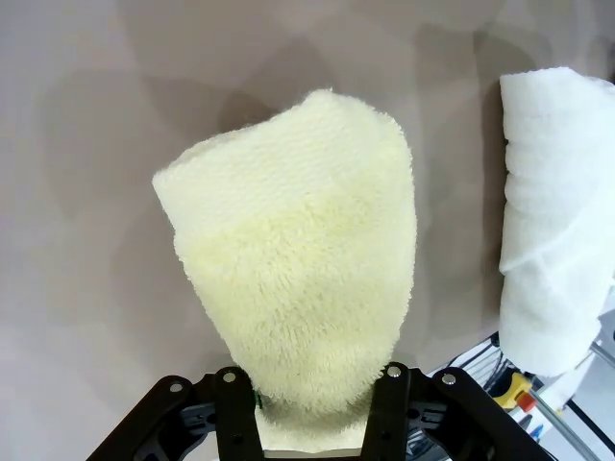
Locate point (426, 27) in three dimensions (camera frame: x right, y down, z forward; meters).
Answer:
(0.059, -0.104, 0.144)

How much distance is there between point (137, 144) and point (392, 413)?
0.13m

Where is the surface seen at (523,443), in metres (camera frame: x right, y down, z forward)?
(0.056, 0.054, 0.066)

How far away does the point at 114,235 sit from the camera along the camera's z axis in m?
0.14

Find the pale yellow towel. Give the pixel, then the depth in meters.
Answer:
[298, 279], 0.093 meters

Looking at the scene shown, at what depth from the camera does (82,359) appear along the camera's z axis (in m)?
0.15

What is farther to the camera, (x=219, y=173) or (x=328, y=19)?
(x=328, y=19)

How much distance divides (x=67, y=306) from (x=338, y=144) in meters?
0.15

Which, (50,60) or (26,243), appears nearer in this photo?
(50,60)

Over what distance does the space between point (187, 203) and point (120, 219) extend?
0.07 meters

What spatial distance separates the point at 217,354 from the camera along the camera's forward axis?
0.18 metres

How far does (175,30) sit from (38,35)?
0.06m

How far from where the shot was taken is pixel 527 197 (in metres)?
0.16

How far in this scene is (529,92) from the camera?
0.13 meters

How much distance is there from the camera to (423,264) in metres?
0.20

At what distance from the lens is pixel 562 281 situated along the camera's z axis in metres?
0.17

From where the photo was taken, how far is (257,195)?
8.7cm

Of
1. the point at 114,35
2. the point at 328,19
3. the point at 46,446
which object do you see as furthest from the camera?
the point at 46,446
